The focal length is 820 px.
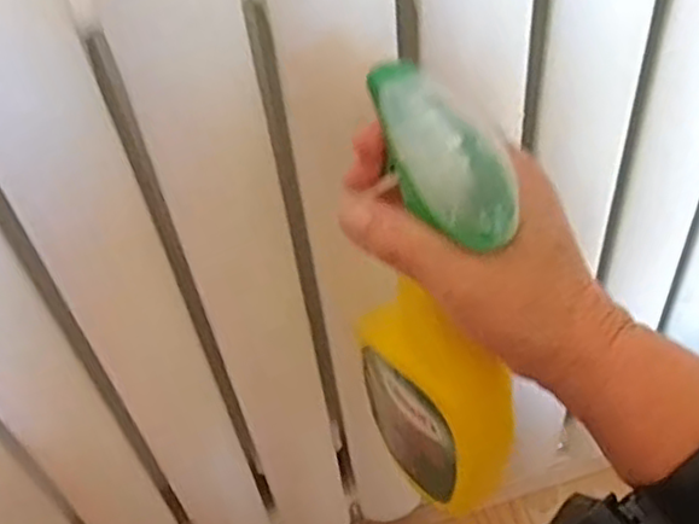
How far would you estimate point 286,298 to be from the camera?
511 millimetres

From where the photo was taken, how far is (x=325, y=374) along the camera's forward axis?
1.885 ft

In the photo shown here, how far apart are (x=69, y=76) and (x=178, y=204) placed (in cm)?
8.4

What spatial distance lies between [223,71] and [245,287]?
0.140 metres

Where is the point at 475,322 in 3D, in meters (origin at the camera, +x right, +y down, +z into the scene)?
(0.049, 0.024, 0.315)

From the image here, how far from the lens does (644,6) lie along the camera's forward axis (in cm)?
42.9

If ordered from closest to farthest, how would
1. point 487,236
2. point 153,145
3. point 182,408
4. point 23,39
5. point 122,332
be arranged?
1. point 487,236
2. point 23,39
3. point 153,145
4. point 122,332
5. point 182,408

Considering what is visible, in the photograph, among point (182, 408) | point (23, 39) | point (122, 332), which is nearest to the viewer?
point (23, 39)

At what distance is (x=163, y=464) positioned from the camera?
60.0 cm

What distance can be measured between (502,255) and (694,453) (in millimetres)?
106

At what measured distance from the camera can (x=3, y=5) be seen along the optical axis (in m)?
0.357

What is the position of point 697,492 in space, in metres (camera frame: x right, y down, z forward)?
(0.134, 0.088, 0.298)

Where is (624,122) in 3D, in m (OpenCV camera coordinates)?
(0.162, -0.081, 0.484)

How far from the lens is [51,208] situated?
16.76 inches

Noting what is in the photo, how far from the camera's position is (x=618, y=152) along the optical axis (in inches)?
19.61

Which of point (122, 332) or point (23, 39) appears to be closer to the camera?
point (23, 39)

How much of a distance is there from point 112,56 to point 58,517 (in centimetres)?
38.2

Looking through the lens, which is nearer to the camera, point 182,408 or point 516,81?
point 516,81

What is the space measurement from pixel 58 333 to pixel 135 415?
9.4 centimetres

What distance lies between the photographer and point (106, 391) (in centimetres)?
52.4

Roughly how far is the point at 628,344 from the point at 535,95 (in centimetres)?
18.7

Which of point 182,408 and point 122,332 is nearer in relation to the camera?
point 122,332

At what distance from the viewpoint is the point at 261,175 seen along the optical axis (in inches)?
17.55
